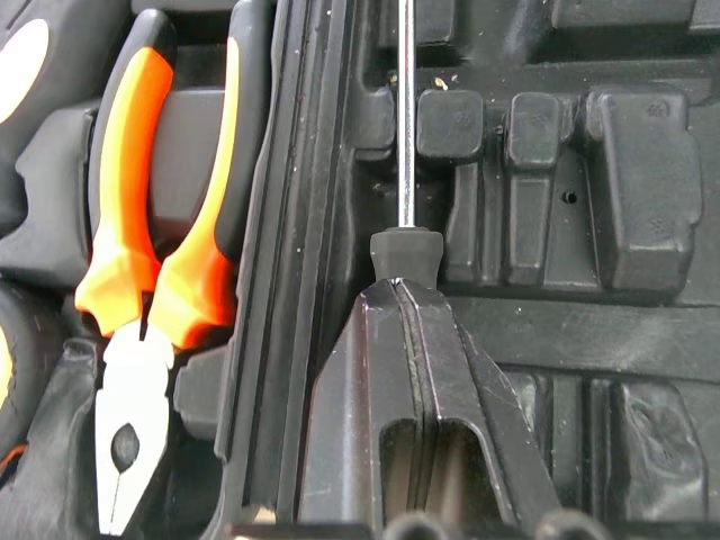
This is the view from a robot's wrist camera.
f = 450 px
The bright steel shaft at 404,114 — depth? Answer: 0.118 m
what is distance between the point at 108,344 and the bright steel shaft at 404,114 Answer: 0.104 m
From this vantage point, how far off is the point at 669,363? Answer: 0.110 m
